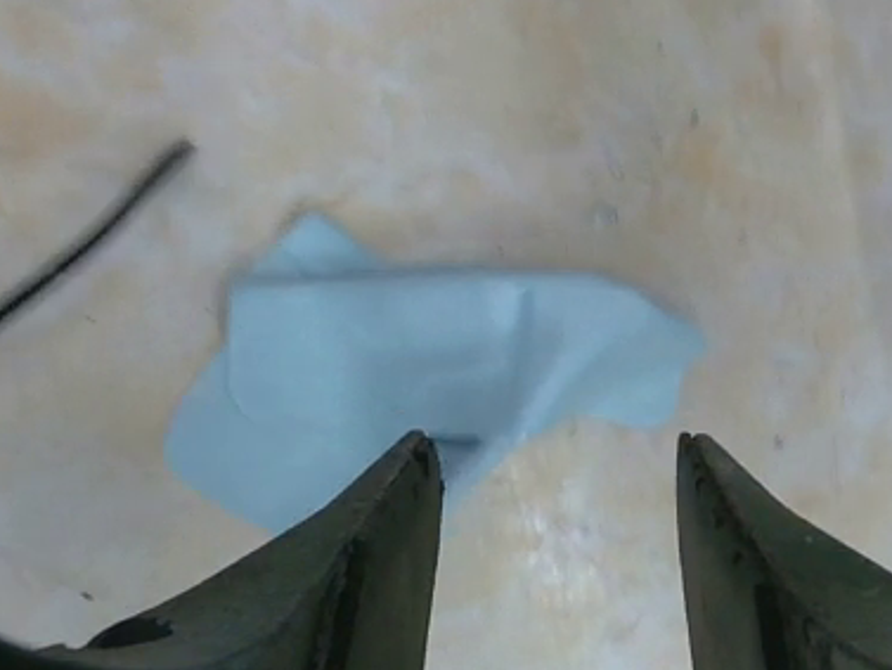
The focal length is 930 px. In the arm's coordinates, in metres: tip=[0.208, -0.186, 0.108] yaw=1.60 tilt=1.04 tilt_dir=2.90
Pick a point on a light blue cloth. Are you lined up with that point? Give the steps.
Light blue cloth: at (356, 351)
Where the gripper would land if lowered vertically: (409, 451)
Offset right in the picture: about -0.014 m
Offset up in the picture: about 0.025 m
Picture right, in the arm's axes = (cos(yaw), sin(yaw)) = (cos(1.60), sin(1.60)) = (-0.029, 1.000)
Picture up, in the arm's axes = (-sin(yaw), cos(yaw)) = (-1.000, -0.029)
Move = offset right * picture right + offset up * picture up = -0.014 * (-0.029, 1.000) + 0.025 * (-1.000, -0.029) = (-0.025, -0.015) m
Goal = tip + move = (0.208, -0.186) + (-0.025, -0.015) = (0.183, -0.201) m
Distance to move = sqrt((-0.025)^2 + (-0.015)^2) = 0.029 m
Lined up (within 0.02 m)? 0.029 >= 0.02, so no
